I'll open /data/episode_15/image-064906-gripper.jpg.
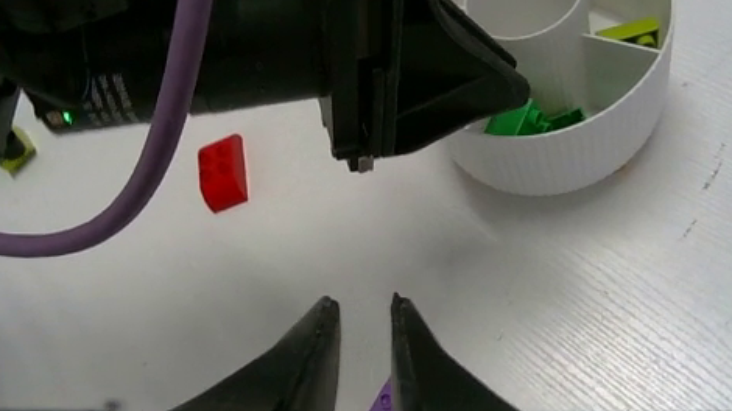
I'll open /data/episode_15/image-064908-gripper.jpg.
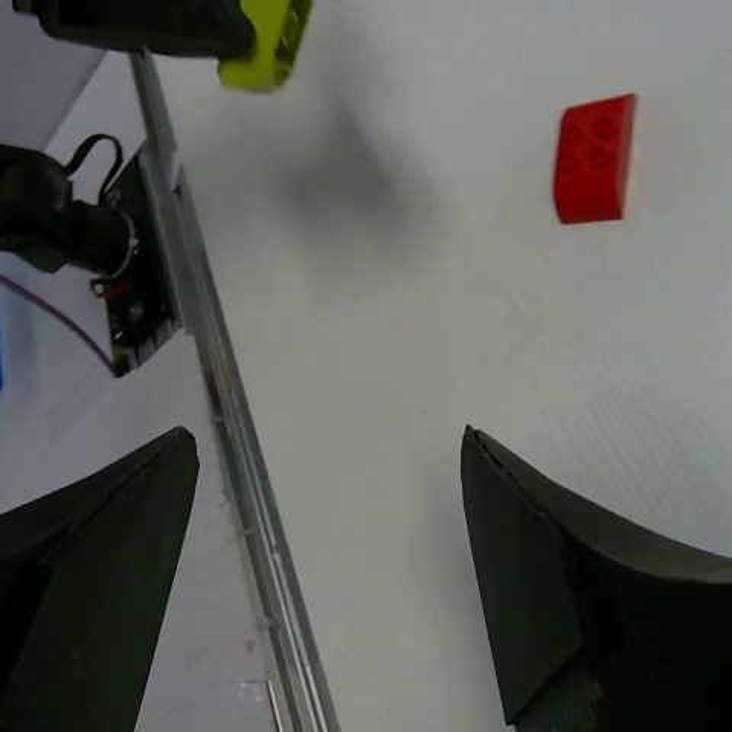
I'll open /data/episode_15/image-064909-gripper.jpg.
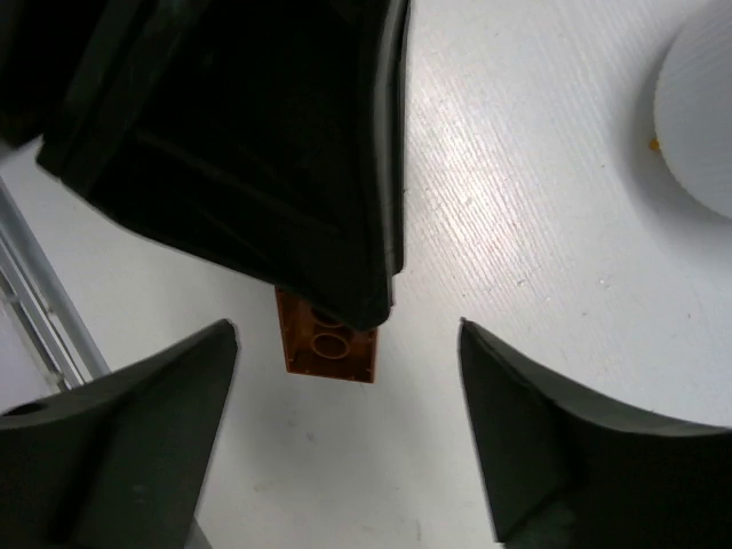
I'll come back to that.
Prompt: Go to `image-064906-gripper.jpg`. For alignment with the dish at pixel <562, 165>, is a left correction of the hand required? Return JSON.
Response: {"estimate": false}

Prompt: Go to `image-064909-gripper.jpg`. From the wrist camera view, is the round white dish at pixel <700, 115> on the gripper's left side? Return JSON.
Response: {"estimate": false}

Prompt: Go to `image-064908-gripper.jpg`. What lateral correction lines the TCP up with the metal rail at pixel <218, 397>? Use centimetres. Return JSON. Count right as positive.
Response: {"right_cm": -10.5}

